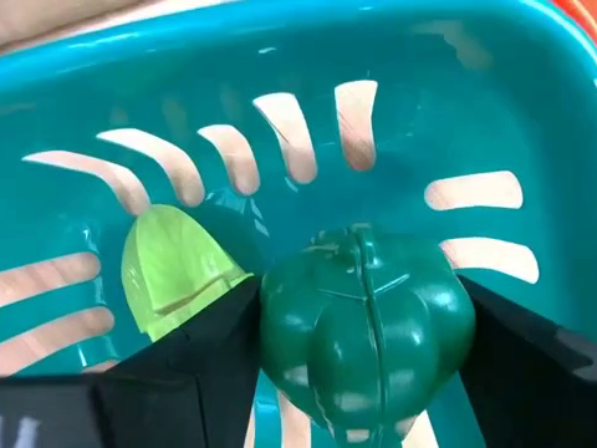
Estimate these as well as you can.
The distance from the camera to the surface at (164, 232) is sixteen centimetres.
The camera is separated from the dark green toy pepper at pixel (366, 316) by eight centimetres.
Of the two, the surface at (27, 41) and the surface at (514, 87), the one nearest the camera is the surface at (514, 87).
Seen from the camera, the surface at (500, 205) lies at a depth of fourteen centimetres.
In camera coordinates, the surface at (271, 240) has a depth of eighteen centimetres.
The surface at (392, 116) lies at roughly fifteen centimetres from the camera.
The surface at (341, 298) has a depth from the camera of eight centimetres.
